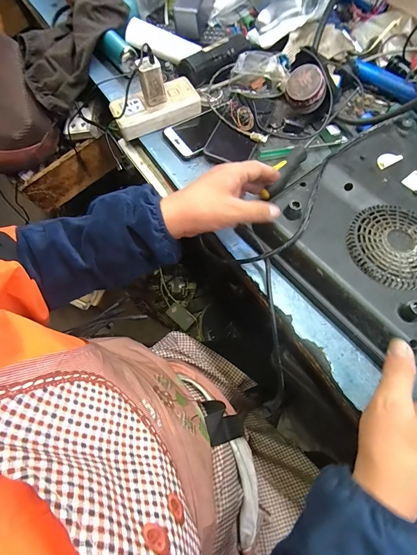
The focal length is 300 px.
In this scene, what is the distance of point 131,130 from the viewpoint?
0.508 m

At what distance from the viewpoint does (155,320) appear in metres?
1.183

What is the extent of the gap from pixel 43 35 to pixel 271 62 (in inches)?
19.64

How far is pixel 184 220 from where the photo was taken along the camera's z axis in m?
0.336

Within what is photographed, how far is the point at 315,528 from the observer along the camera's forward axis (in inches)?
9.66

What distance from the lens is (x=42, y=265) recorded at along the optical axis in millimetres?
340

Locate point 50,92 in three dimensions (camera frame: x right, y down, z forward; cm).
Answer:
(-33.4, -39.2, 62.6)

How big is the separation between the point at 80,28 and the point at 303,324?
708 mm

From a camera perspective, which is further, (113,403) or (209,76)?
(209,76)

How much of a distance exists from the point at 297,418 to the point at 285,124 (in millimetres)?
937

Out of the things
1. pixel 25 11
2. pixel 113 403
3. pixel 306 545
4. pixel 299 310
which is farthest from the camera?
pixel 25 11

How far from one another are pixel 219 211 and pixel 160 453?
0.241m

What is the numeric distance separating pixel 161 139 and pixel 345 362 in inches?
17.88

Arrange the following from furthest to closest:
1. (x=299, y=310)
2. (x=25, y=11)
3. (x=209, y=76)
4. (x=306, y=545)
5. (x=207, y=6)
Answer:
(x=25, y=11) > (x=207, y=6) > (x=209, y=76) > (x=299, y=310) > (x=306, y=545)

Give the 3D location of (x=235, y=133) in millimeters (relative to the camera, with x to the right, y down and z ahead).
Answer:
(46, -245, 505)

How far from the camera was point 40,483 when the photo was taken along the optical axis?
13.4cm

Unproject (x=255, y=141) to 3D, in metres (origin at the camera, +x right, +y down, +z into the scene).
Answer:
(0.079, -0.227, 0.494)

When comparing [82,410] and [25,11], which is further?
[25,11]

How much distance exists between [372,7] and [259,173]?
64.3 centimetres

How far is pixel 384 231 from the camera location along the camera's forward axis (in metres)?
0.373

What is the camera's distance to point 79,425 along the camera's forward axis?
186 millimetres

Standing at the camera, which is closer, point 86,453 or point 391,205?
point 86,453

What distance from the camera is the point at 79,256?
342mm
